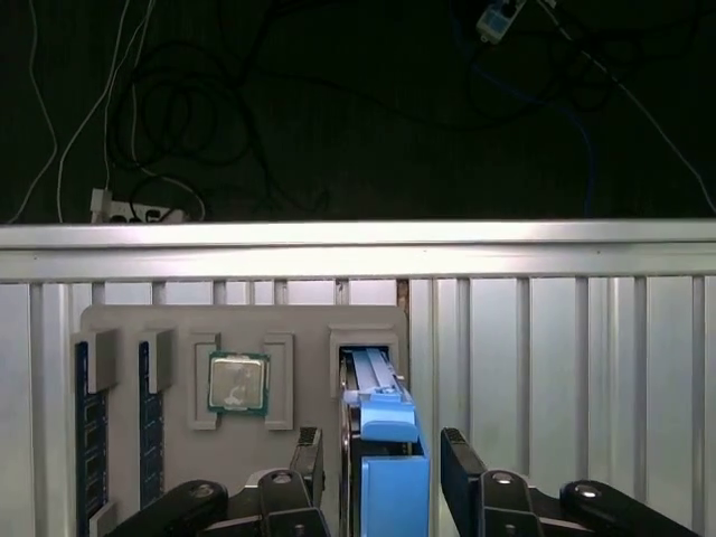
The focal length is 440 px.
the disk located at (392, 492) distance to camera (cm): 13.1
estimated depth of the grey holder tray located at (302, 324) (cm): 28.1
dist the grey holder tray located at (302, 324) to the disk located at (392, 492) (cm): 16.0
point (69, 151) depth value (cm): 111.9
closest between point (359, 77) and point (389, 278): point (389, 278)
